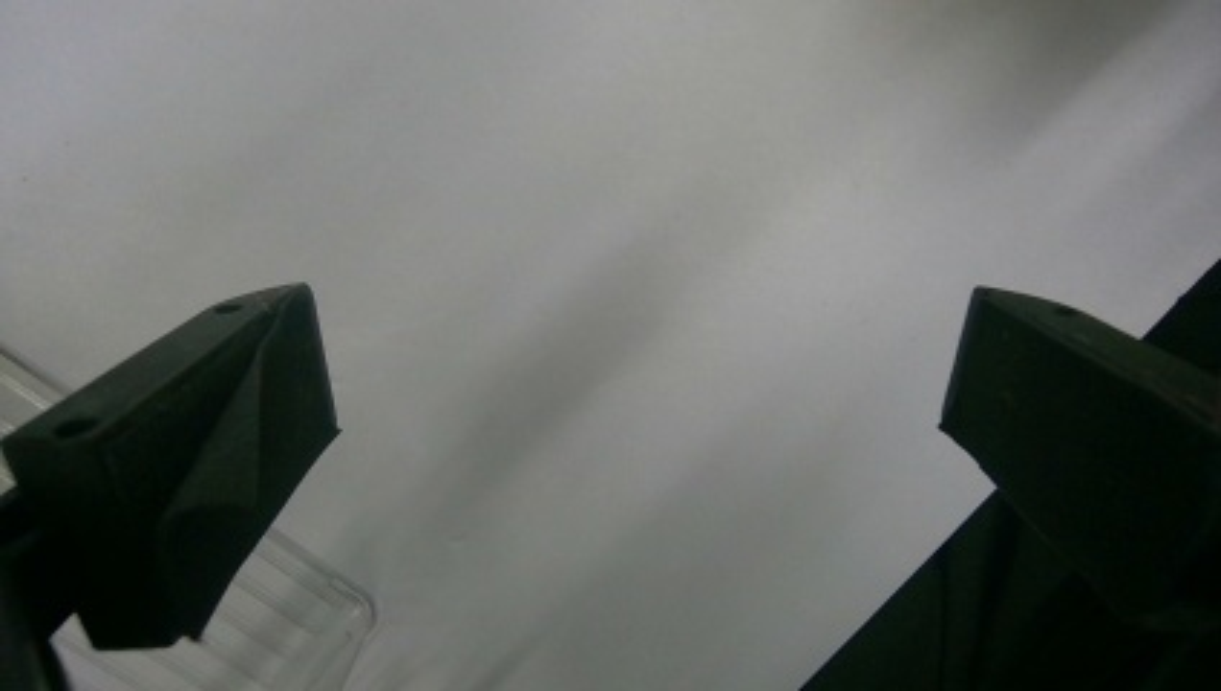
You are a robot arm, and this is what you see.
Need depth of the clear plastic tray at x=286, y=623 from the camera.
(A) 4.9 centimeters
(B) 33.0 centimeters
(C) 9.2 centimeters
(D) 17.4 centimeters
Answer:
(D)
